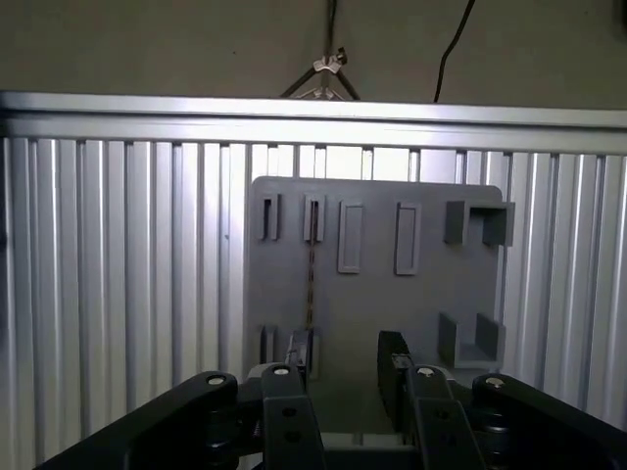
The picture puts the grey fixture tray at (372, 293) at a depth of 0.321 m.
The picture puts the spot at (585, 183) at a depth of 0.326 m.
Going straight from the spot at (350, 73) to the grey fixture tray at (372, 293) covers 0.909 m.
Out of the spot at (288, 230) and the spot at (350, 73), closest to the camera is the spot at (288, 230).
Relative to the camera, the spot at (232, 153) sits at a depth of 0.321 m.
